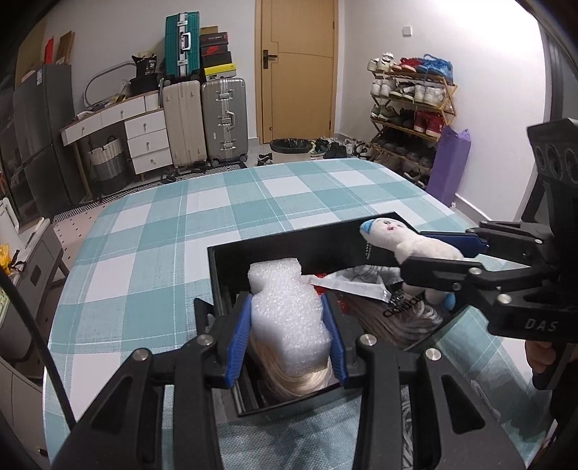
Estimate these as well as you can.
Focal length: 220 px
What's the z-distance of the surface at column 308, row 72 from the camera? Measure in centimetres.
Answer:
around 186 centimetres
Please tell me the depth of the surface at column 175, row 309 as seen from the camera. Measure in centimetres.
Answer:
around 20 centimetres
Now determine: the surface at column 320, row 135 or the surface at column 175, row 175, which is farther from the camera?
Answer:
the surface at column 320, row 135
distance camera the surface at column 142, row 76
Measure in centimetres.
Answer:
around 112 centimetres
What depth does the camera see the surface at column 259, row 267 at? Measure in centimetres.
Answer:
around 16 centimetres
Please give distance of the surface at column 175, row 175 from the surface at column 320, row 135. Measure in centimetres.
Answer:
around 168 centimetres
From where this photo was taken, how far away is the surface at column 294, row 110? Measure in centimetres.
Answer:
around 211 centimetres
What's the 3D distance the surface at column 259, row 267 to the surface at column 308, row 72? Measure in centimetres.
Answer:
around 250 centimetres
